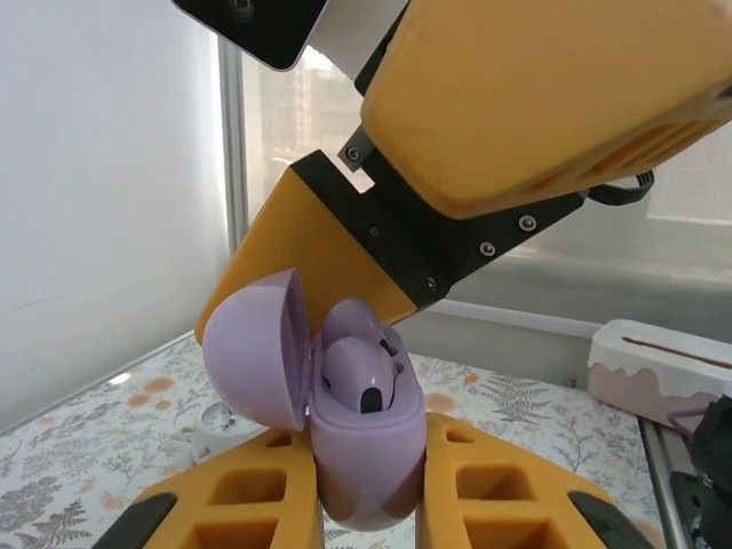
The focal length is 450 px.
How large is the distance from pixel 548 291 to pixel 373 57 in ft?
2.34

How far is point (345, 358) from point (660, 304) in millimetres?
788

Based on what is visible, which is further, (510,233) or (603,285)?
(603,285)

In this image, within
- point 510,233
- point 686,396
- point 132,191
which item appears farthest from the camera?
point 132,191

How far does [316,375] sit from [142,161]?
760 millimetres

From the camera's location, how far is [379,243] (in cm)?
14.2

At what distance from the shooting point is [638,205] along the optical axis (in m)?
0.68

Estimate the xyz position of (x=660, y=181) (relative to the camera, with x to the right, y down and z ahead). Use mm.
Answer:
(446, -139, 664)

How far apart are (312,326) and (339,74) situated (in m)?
0.77

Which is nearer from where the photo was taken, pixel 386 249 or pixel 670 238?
pixel 386 249

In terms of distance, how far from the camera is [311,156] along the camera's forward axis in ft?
0.46

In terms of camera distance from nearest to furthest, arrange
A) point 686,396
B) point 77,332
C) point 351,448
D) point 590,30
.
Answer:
point 590,30, point 351,448, point 686,396, point 77,332

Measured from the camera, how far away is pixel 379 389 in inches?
2.86

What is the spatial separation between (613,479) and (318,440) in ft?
1.79

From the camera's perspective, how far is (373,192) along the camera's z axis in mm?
152

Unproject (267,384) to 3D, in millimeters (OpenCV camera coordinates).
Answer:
(-14, 17, 69)

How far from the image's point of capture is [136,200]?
729 millimetres

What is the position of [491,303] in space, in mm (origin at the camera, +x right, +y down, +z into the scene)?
(233, 52, 805)

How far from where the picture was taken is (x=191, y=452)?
1.695 ft

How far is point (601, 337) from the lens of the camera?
63.8cm

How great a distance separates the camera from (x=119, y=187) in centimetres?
69.7

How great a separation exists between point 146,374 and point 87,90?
417 millimetres

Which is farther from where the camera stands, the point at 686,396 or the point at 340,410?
the point at 686,396
